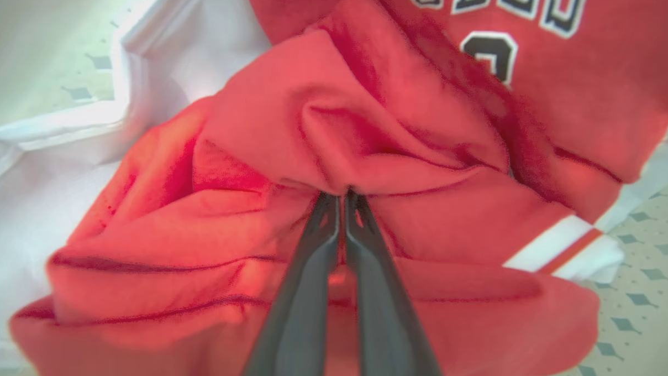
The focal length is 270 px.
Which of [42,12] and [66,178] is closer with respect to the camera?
[42,12]

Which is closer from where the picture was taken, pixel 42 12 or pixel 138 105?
pixel 42 12

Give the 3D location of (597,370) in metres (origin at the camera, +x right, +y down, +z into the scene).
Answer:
(0.108, 0.076, 0.105)

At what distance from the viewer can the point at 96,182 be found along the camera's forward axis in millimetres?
94

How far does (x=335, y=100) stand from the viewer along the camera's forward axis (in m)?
0.086

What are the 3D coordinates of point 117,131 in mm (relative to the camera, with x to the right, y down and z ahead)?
(-75, -19, 90)

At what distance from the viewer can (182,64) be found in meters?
0.097

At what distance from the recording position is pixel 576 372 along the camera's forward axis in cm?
11.0

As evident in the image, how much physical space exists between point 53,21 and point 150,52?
0.084 ft

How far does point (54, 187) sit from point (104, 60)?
0.145 feet

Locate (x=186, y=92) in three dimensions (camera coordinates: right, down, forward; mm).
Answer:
(-59, -38, 105)

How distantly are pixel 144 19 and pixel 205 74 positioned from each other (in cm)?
3.0

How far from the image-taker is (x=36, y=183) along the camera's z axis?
0.260ft

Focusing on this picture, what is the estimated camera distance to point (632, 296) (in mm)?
109

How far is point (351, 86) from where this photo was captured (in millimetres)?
85

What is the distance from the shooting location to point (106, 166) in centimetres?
9.5

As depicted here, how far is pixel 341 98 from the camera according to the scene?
87 mm

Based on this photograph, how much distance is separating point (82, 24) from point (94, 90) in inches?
0.77

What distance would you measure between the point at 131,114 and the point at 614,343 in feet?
0.678

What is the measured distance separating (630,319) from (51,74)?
223mm
